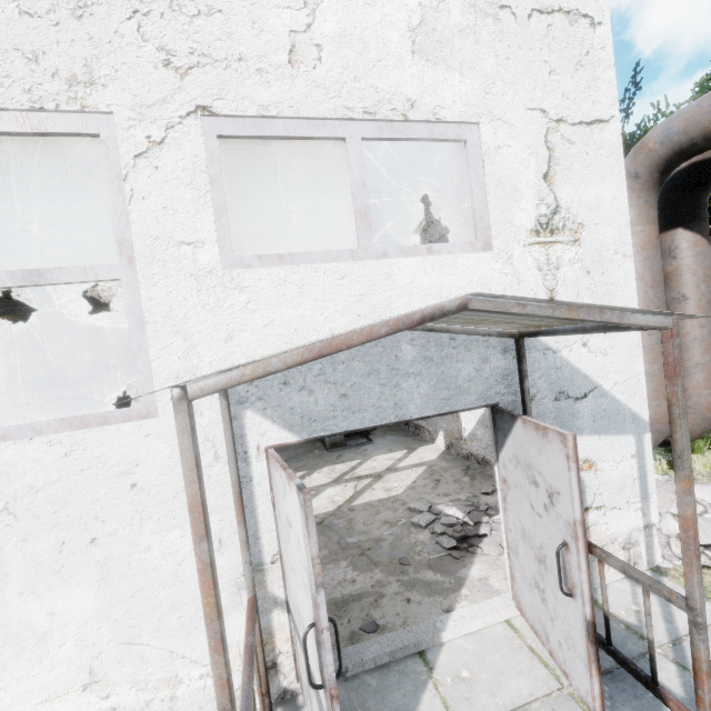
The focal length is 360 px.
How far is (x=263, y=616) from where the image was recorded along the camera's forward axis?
3.17 metres

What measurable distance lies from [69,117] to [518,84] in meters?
4.22

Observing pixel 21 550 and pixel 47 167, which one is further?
pixel 47 167

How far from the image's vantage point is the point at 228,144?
6.54 m

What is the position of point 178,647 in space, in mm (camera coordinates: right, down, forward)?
(-1495, 2461, 3000)

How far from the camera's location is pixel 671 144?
4227 mm

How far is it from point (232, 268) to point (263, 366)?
180cm

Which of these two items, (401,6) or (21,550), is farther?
(401,6)

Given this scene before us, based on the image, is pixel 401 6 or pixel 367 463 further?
pixel 367 463

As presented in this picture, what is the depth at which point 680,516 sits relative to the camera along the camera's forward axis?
7.75 feet

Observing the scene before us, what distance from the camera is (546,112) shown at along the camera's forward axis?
3.86m

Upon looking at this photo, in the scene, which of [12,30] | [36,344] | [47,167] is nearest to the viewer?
[12,30]

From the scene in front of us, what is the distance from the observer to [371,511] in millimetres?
6316

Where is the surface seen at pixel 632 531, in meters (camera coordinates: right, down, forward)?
(3.26, 2.07, 4.18)

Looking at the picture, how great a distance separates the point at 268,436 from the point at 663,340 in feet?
9.93

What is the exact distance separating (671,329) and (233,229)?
10983mm

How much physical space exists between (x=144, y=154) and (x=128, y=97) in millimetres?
467

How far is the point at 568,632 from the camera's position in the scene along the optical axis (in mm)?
2865

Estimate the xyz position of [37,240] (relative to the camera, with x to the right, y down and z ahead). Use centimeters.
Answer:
(-879, -317, 981)

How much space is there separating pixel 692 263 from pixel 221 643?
6.91 m

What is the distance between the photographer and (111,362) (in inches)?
611

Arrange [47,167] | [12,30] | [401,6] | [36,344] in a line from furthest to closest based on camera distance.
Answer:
[36,344]
[47,167]
[401,6]
[12,30]

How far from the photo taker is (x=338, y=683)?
3295 millimetres
